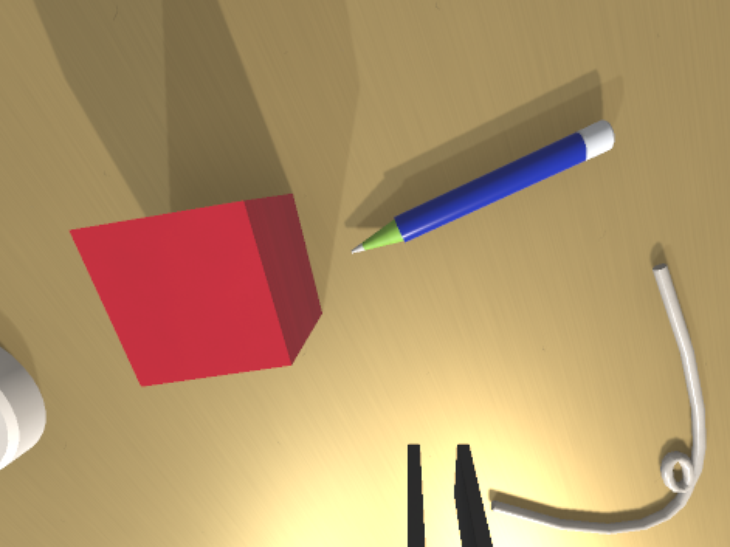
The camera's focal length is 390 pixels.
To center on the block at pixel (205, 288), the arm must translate left.
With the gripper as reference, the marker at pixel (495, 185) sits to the right.
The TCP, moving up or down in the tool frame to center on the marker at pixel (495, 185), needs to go 7.9 cm up.
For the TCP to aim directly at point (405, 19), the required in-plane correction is 1.0 cm to the left and 14.3 cm up.
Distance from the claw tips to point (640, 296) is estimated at 15.2 cm.
